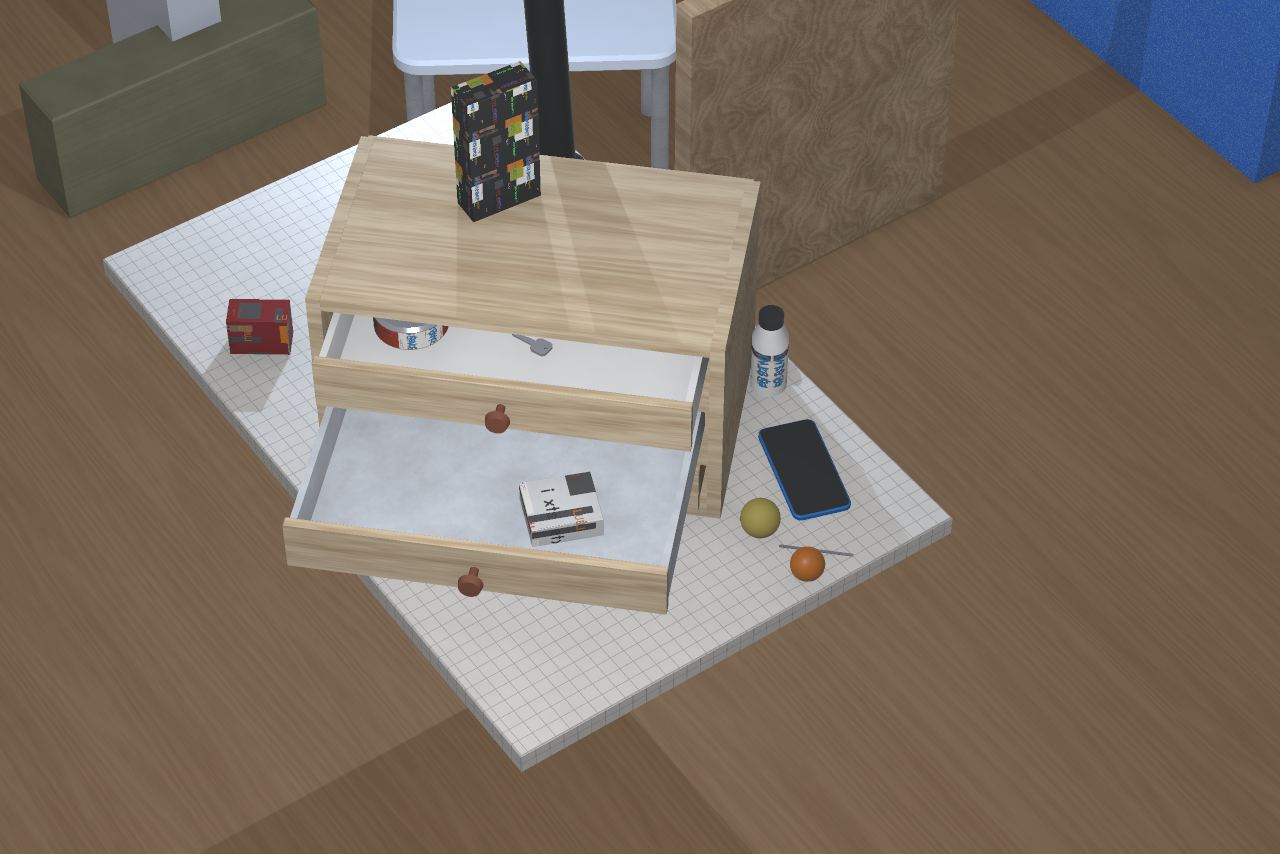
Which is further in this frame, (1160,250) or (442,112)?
(1160,250)

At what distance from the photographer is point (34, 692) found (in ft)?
14.696

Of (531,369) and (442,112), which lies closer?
(531,369)

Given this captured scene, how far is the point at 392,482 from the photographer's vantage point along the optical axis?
344.9 cm

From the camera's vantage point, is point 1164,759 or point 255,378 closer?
point 255,378

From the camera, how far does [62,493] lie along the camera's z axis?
4.742m

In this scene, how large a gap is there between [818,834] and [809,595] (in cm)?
91.6

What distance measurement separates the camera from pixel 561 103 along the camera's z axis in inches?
143.73

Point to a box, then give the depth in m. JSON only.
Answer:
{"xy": [259, 326], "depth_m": 3.697}

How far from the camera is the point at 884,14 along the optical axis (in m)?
4.790

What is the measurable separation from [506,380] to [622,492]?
0.652ft

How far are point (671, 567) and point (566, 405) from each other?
8.19 inches

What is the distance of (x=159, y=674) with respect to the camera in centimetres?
450.2

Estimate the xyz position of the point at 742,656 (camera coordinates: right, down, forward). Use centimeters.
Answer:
(15.0, 33.5, 452.5)

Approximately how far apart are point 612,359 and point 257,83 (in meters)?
1.931

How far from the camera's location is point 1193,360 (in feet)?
16.189

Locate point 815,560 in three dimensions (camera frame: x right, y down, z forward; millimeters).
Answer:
(196, 149, 3464)

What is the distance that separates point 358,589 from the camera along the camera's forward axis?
4611 mm
